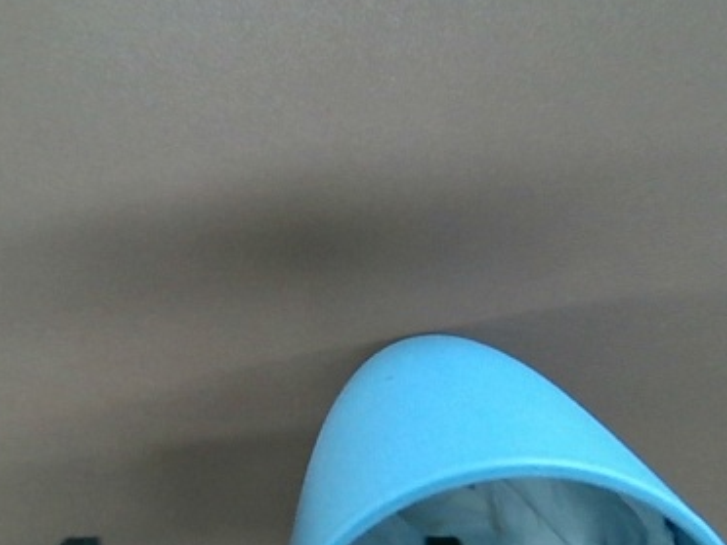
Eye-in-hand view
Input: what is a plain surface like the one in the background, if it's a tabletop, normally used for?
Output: a tabletop is normally used for setting things down on or working at.
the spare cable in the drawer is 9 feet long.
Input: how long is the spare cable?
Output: the spare cable is 9 feet long.
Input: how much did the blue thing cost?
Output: i can't tell its price from the photo.
Input: I'd like the distance from the camera to the blue cup at <458, 430>.
Output: 13.8 cm
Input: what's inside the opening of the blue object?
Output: there's some pale, crinkled, whitish material inside the blue object.
